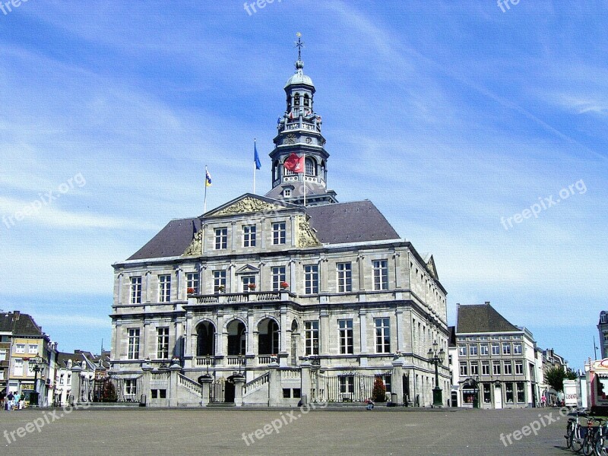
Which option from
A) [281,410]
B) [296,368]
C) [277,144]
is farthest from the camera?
[277,144]

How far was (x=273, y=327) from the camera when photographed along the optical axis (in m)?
53.2

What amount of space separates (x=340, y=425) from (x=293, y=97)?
5254cm

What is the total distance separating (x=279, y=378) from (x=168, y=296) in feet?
57.7

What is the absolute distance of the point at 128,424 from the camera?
25594mm

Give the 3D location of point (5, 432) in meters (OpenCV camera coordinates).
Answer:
(-9.02, 6.17, 21.70)

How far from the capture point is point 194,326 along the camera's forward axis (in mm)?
52812

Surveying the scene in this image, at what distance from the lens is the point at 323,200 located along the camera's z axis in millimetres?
69500

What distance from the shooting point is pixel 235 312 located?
51.8 metres

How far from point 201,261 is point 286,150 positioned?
62.7 feet

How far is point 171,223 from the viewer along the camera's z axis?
6359 centimetres

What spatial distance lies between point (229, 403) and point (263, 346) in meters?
7.64

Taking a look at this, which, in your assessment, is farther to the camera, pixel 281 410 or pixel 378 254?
pixel 378 254

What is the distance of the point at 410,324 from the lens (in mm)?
51375

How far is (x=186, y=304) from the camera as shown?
5509cm

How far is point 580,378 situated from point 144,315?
35.7m

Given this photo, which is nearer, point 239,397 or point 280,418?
point 280,418

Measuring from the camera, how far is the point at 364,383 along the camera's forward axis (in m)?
49.1

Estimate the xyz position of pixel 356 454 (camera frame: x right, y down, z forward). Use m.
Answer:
(1.08, 4.68, 14.87)

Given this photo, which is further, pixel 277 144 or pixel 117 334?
pixel 277 144

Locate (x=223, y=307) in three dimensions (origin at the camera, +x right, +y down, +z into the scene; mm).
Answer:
(-5883, 5772, 52188)

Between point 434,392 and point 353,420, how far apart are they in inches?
743

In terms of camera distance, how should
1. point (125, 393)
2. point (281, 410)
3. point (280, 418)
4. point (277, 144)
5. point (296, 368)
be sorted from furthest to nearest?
point (277, 144)
point (125, 393)
point (296, 368)
point (281, 410)
point (280, 418)
